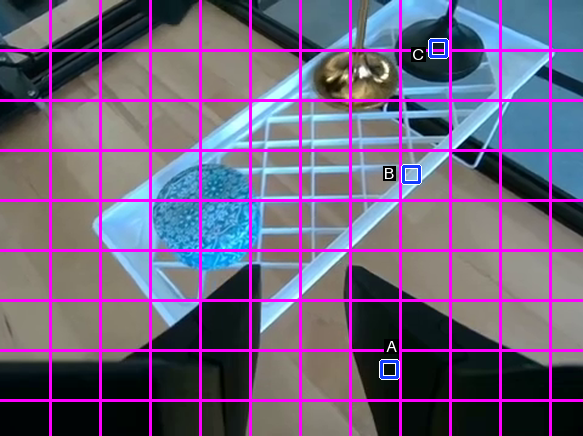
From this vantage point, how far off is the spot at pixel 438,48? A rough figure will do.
312 millimetres

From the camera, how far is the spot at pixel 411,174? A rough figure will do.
272 millimetres

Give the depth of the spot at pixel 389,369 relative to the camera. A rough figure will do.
79 millimetres

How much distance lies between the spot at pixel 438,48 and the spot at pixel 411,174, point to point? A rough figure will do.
115 millimetres

